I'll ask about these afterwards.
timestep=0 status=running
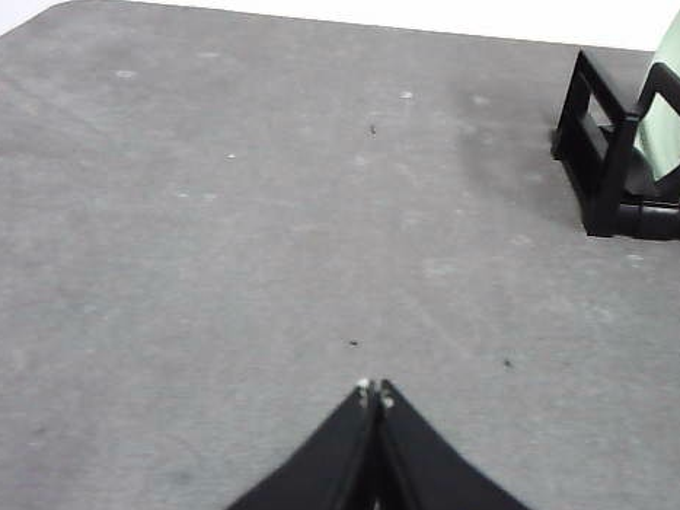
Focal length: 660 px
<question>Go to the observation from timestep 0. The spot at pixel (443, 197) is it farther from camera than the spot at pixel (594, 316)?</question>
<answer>yes</answer>
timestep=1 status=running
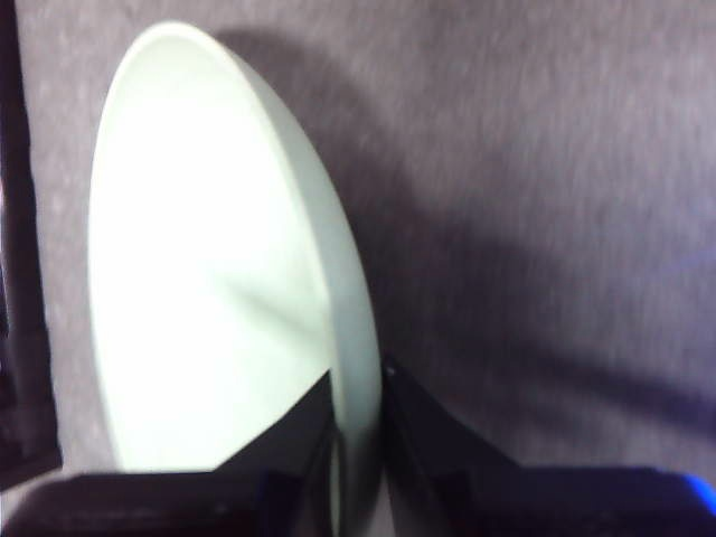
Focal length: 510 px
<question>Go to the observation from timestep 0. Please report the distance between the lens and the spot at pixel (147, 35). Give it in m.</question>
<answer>The spot at pixel (147, 35) sits about 0.652 metres away.</answer>
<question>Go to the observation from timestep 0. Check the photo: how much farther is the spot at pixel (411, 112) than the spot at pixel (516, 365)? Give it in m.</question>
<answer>0.238 metres farther.</answer>
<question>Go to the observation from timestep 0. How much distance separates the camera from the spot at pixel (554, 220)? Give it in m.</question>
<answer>Close to 0.416 metres.</answer>
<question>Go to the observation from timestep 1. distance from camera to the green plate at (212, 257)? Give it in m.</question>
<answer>I'd estimate 0.202 metres.</answer>
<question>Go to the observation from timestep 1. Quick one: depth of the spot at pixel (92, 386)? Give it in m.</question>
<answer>Around 0.308 metres.</answer>
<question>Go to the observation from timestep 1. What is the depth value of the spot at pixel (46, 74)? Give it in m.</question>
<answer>Approximately 0.284 metres.</answer>
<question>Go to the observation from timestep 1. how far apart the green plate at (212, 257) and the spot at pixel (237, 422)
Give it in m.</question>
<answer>That's roughly 0.066 metres.</answer>
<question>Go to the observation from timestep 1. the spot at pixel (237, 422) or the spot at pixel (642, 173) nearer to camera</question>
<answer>The nearer one is the spot at pixel (642, 173).</answer>
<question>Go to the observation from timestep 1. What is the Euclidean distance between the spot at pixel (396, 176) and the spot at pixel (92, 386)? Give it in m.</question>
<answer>Around 0.252 metres, point to point.</answer>
